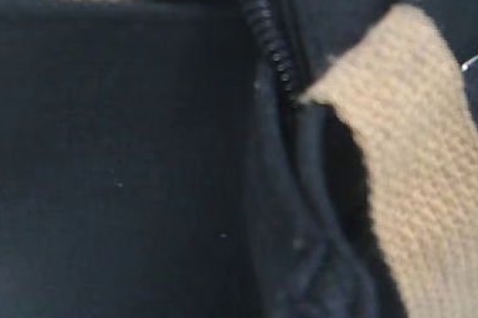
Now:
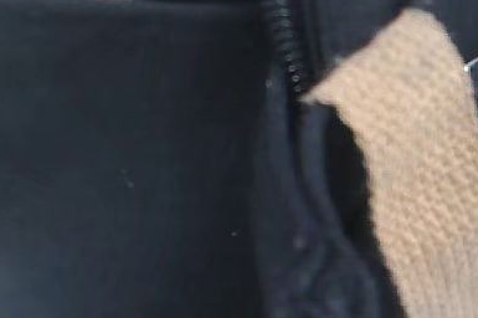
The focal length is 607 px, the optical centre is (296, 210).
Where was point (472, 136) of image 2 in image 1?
[464, 129]
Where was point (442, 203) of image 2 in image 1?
[437, 197]
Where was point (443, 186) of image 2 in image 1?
[438, 180]
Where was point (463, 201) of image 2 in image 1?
[458, 195]
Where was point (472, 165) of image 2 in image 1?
[465, 158]
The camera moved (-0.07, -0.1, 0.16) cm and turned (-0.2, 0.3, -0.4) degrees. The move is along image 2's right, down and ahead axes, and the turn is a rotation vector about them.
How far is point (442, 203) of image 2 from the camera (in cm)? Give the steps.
In image 1: (437, 197)
Lens distortion: small
Corrected for the turn = (437, 197) rotated by (0.2, -0.3, 0.4) degrees = (434, 196)
Parallax in x = 434 - 442 = -8 px, too small to triangulate
Depth ~ 9.7 cm
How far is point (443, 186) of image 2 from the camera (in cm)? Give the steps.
In image 1: (438, 180)
Lens distortion: small
Corrected for the turn = (438, 180) rotated by (0.2, -0.3, 0.4) degrees = (435, 179)
Parallax in x = 435 - 443 = -8 px, too small to triangulate
Depth ~ 9.5 cm
